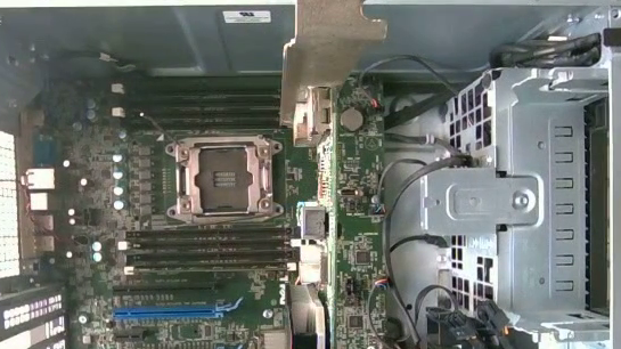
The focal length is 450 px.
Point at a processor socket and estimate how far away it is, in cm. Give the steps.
Pixel: (223, 171)
Endpoints: (177, 180), (272, 178)
Apparent span = sqrt((272 - 177)^2 + (180 - 178)^2) = 95 px
Real span: about 8.3 cm
Distance = focal length * real span / apparent span = 450 * 8.3 / 95 = 39.3 cm
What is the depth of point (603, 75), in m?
0.27
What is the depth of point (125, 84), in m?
0.39
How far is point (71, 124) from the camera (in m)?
0.39
